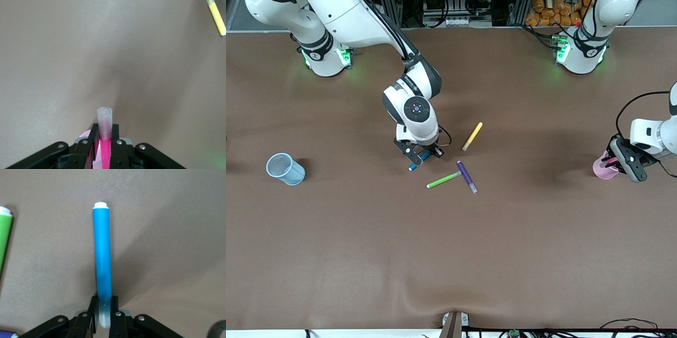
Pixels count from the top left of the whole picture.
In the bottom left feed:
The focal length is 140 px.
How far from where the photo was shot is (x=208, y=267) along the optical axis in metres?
0.16

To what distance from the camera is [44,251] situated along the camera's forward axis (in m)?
0.14

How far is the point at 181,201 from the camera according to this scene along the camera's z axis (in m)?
0.14

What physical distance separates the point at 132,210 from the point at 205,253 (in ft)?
0.32

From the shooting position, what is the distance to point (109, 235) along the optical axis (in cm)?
14.4

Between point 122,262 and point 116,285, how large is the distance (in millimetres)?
28

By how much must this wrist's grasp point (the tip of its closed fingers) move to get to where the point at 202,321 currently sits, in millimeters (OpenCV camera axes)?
(124, 27, 10)

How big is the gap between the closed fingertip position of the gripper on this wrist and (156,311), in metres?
0.06

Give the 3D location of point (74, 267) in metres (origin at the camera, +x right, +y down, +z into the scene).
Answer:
(-0.043, 0.015, 0.148)

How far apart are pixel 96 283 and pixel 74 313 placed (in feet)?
0.15

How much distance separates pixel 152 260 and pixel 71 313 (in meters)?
0.11

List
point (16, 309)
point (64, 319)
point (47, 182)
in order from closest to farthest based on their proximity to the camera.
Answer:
point (64, 319)
point (47, 182)
point (16, 309)

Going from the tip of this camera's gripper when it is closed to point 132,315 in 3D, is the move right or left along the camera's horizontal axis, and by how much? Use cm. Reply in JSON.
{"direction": "right", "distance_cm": 3.3}

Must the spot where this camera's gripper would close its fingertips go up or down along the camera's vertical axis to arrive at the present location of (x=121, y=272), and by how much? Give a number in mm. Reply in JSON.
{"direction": "up", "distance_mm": 39}

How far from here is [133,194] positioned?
0.453ft

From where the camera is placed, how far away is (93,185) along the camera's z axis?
13.4 cm

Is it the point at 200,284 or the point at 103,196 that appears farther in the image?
the point at 200,284

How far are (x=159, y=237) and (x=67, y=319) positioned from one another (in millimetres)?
119

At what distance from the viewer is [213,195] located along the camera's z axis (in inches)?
5.64

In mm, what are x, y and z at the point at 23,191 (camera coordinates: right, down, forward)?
(-87, -61, 131)

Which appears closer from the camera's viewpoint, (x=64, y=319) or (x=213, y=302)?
(x=64, y=319)

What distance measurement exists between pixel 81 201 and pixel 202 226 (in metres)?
0.13

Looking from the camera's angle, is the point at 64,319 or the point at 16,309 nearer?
the point at 64,319

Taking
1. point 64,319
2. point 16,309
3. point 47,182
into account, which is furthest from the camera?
point 16,309

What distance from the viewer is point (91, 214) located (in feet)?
0.46

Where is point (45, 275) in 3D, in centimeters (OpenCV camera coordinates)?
(-7.4, 2.3, 14.8)

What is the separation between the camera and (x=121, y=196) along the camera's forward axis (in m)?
0.14
